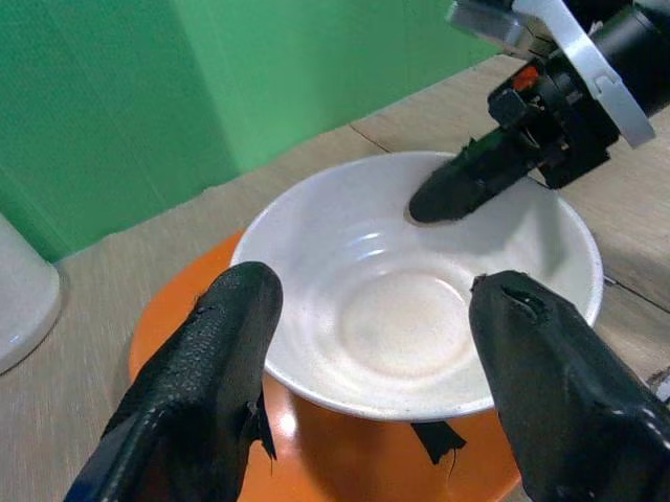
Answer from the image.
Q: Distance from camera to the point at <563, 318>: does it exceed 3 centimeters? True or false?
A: True.
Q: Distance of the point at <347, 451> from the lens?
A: 19.8 centimeters.
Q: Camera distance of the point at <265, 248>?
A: 22.4 centimeters.
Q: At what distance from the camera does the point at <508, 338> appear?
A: 8.2 centimeters.
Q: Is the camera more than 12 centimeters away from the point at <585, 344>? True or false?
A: False.
